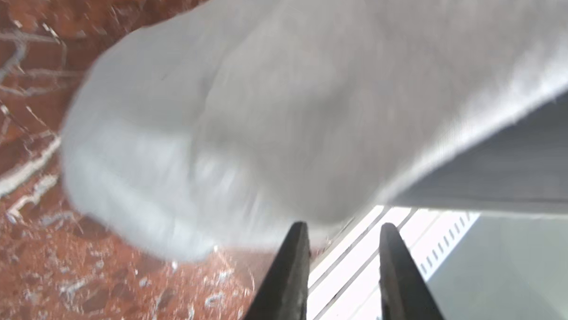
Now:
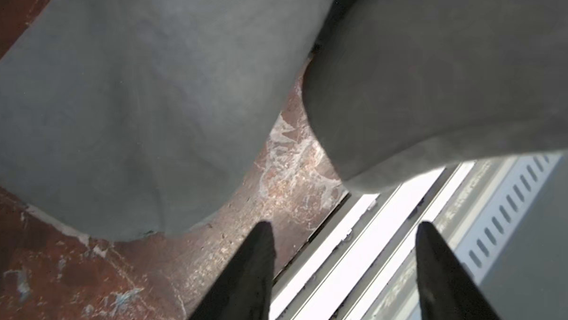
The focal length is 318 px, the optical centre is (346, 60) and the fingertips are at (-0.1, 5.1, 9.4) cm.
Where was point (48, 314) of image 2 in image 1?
[185, 281]
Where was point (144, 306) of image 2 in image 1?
[233, 280]
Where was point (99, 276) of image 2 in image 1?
[212, 262]
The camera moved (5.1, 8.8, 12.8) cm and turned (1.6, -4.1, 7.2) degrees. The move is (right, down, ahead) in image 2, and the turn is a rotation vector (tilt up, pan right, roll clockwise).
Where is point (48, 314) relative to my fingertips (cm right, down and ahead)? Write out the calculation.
Same point in image 1: (185, 281)
Lens distortion: small
Without the rotation = (185, 281) rotated by (-1.6, 4.1, -7.2) degrees = (238, 305)
Parallax in x = 238 − 48 = 190 px
Pixels from centre = 238 − 346 = -108 px
Depth = (focal length × move right − pixels from centre × move ahead) / parallax = (318 × 5.1 − (-108) × 12.8) / 190 = (1621.8 − (-1382.4)) / 190 = 3004.2 / 190 = 15.8 cm
Right of the camera ≈ -14.8 cm
Down from the camera ≈ 11.8 cm
From the fingertips = (right, down, depth) − fingertips = (-14.8, 11.8, 15.8) − (-0.1, 5.1, 9.4) = (-14.7, 6.7, 6.4) cm
Between the fingers? no
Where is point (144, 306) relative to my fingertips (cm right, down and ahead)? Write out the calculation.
Same point in image 1: (233, 280)
Lens distortion: small
Without the rotation = (233, 280) rotated by (-1.6, 4.1, -7.2) degrees = (285, 300)
Parallax in x = 285 − 144 = 141 px
Pixels from centre = 285 − 346 = -61 px
Depth = (focal length × move right − pixels from centre × move ahead) / parallax = (318 × 5.1 − (-61) × 12.8) / 141 = (1621.8 − (-780.8)) / 141 = 2402.6 / 141 = 17.0 cm
Right of the camera ≈ -10.8 cm
Down from the camera ≈ 12.3 cm
From the fingertips = (right, down, depth) − fingertips = (-10.8, 12.3, 17.0) − (-0.1, 5.1, 9.4) = (-10.7, 7.2, 7.6) cm
Between the fingers? no
